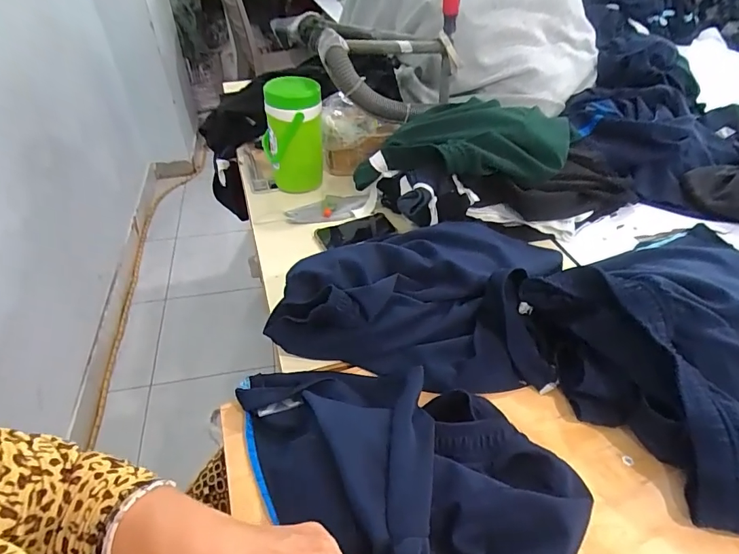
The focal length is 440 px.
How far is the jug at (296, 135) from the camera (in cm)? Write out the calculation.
Edges: (292, 76), (292, 193)
True size ≈ 24.2 cm
Apparent size = 193 - 76 = 117 px
Distance from the camera = focal length * true size / apparent size = 440 * 24.2 / 117 = 91.0 cm
